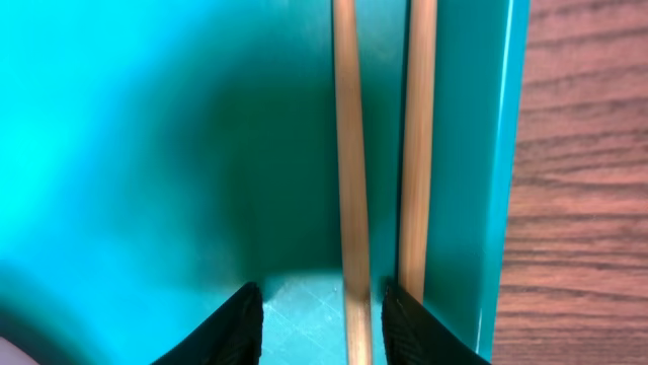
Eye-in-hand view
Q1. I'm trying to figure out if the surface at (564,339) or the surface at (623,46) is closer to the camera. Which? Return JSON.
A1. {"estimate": "surface at (623,46)"}

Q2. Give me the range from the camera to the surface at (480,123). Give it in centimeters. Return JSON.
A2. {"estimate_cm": 7.5}

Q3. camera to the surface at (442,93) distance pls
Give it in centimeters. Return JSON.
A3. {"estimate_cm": 8.3}

